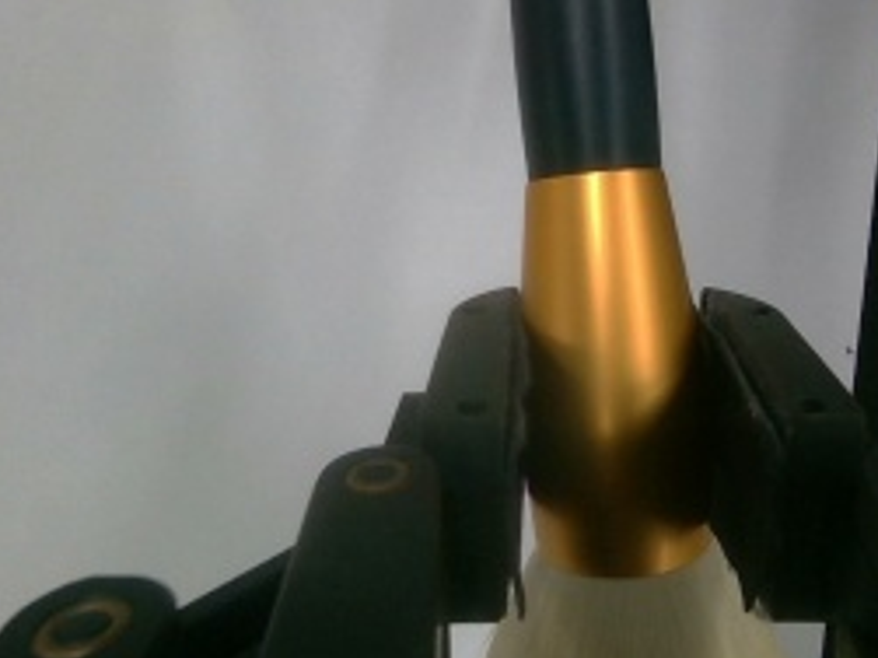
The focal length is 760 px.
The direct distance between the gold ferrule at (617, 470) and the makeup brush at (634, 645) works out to 2 cm.
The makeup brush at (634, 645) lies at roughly 8 cm from the camera.
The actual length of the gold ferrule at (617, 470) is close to 4 cm.
